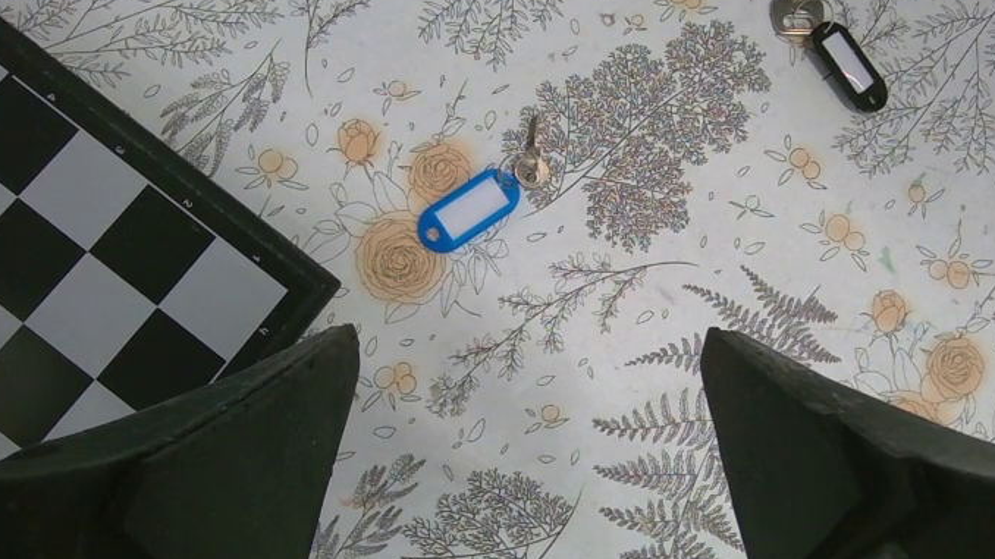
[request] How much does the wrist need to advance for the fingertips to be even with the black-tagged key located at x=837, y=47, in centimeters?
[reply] 18.5 cm
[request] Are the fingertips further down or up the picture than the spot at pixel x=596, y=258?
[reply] down
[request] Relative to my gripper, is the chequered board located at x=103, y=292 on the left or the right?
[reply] left
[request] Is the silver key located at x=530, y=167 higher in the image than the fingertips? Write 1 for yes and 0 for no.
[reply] 1
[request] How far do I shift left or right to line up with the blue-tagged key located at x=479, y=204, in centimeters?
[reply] 2.3 cm left
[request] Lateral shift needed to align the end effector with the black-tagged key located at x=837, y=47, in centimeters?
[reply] 14.3 cm right
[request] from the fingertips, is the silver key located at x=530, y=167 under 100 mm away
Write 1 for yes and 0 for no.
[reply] 0
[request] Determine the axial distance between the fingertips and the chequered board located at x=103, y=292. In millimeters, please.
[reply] 68 mm
